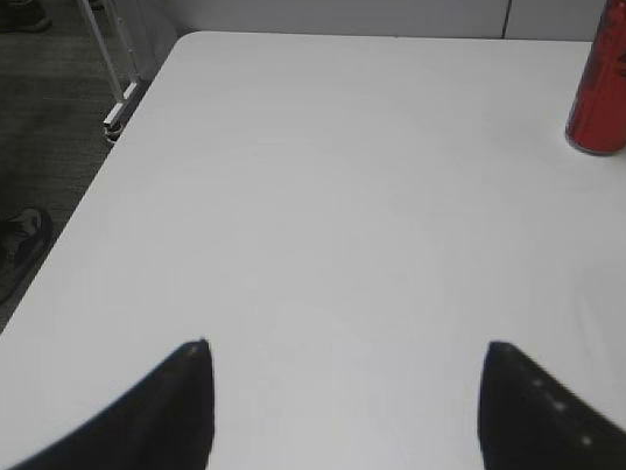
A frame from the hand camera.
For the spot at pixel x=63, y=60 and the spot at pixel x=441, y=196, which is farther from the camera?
the spot at pixel x=63, y=60
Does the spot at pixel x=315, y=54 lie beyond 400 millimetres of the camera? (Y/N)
Y
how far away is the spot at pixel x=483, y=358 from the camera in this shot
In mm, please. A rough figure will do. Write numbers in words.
three hundred ninety millimetres
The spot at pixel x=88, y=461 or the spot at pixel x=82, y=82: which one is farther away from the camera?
the spot at pixel x=82, y=82
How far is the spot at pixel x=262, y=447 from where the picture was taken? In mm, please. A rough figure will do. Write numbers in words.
three hundred fifty-eight millimetres
